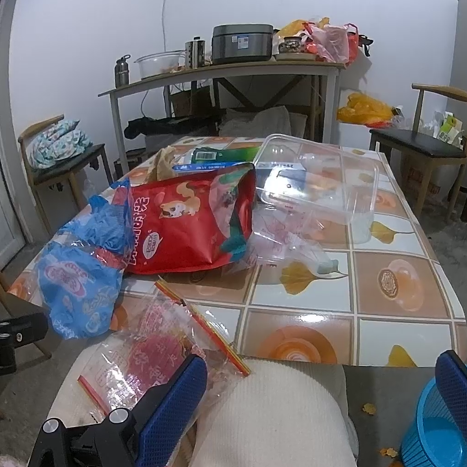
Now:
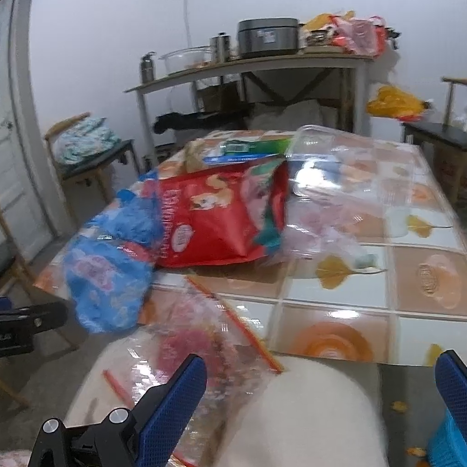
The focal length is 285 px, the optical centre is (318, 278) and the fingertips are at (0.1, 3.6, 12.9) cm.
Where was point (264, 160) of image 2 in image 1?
[232, 168]
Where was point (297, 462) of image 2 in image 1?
[265, 463]
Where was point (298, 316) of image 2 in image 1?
[263, 321]
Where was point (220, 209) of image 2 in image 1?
[189, 217]
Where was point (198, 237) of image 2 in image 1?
[167, 245]
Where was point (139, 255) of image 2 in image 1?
[110, 262]
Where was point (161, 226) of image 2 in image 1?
[132, 234]
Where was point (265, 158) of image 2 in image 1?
[233, 166]
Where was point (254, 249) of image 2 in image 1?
[220, 256]
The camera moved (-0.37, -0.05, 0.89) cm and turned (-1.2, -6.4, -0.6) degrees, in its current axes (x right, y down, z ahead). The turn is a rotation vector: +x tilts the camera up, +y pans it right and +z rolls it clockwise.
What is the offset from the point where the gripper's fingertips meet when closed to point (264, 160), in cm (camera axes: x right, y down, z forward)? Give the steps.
Match in image 1: (232, 168)
Lens distortion: too large to triangulate
Depth ≈ 30.5 cm
Right of the camera ≈ -6.2 cm
Down from the camera ≈ -13.6 cm
Offset = (right, down, depth) − fingertips = (-6.2, -13.6, 30.5) − (0.1, 3.6, 12.9) = (-6.3, -17.2, 17.6) cm
Between the fingers? no
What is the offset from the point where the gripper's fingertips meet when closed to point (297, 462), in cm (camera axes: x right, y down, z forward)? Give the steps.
Match in image 1: (265, 463)
Lens distortion: too large to triangulate
Depth ≈ 16.3 cm
Right of the camera ≈ -1.4 cm
Down from the camera ≈ 12.5 cm
Offset = (right, down, depth) − fingertips = (-1.4, 12.5, 16.3) − (0.1, 3.6, 12.9) = (-1.5, 8.9, 3.4) cm
Between the fingers? no
